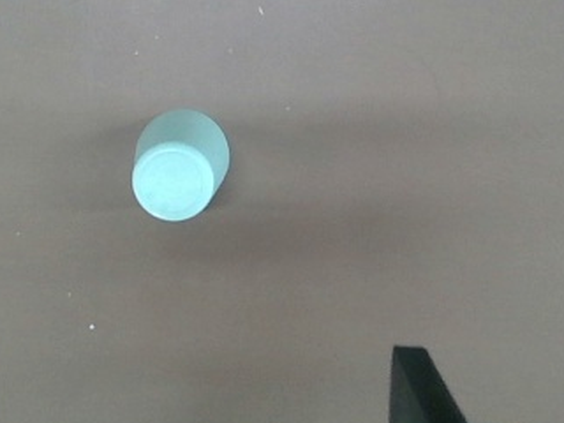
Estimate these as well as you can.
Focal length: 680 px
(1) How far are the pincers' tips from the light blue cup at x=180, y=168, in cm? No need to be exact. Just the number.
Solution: 30
